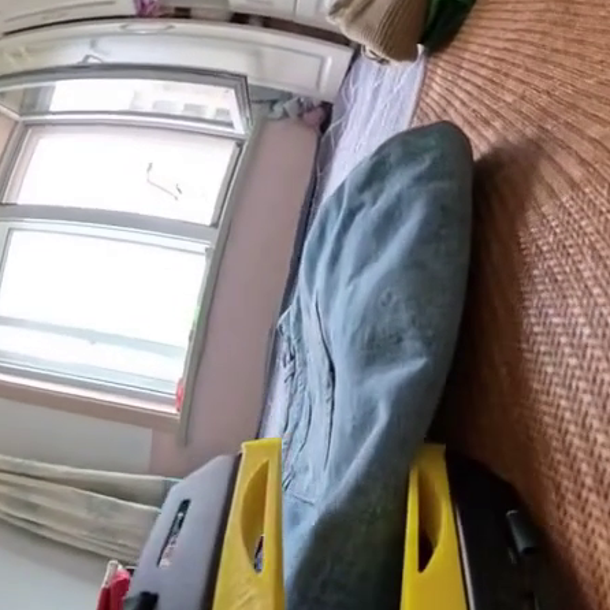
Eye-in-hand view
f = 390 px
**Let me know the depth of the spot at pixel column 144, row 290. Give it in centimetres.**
239.1 centimetres

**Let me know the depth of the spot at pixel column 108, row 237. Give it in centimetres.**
240.8 centimetres

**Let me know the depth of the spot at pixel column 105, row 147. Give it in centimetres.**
239.3 centimetres

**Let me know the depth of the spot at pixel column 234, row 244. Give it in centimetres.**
210.2 centimetres

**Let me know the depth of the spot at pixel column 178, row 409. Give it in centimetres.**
202.4 centimetres

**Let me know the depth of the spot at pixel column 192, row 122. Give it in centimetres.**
229.4 centimetres

